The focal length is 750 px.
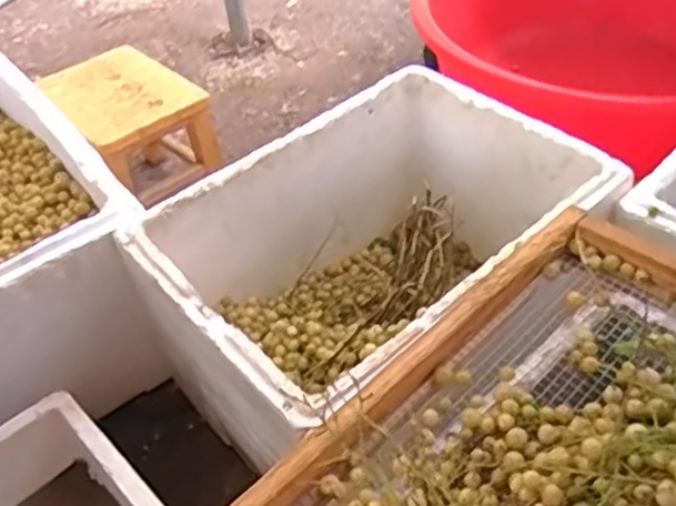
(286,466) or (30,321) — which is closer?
(286,466)

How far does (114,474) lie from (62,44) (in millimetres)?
1198

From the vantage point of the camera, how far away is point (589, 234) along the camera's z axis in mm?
702

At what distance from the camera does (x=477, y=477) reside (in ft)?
1.838

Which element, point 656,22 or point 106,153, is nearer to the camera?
point 106,153

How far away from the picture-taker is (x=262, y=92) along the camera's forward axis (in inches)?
58.74

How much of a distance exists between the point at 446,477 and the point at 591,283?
246 mm

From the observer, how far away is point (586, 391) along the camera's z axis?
0.614 m

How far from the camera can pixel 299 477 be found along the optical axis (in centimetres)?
56.4

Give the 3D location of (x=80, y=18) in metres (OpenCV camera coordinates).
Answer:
(-0.588, -0.537, 1.725)

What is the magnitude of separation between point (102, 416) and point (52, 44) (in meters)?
1.038

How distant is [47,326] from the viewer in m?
0.839

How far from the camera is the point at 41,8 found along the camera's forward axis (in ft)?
5.919

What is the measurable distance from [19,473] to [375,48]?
3.413ft

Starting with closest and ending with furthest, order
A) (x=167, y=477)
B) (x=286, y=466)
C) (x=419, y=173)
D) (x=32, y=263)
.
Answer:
(x=286, y=466), (x=32, y=263), (x=167, y=477), (x=419, y=173)

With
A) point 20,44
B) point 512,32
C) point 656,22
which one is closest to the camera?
point 656,22

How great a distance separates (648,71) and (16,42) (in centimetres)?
133.6

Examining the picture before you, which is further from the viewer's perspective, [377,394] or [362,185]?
[362,185]

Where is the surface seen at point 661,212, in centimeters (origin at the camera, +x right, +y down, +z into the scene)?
(34.1, -4.3, 77.4)

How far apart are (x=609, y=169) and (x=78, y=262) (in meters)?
0.590

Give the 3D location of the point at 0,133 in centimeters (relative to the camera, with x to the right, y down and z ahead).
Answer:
(-48.5, -17.2, 109.5)

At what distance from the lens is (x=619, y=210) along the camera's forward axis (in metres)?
0.793

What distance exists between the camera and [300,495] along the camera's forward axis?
570mm
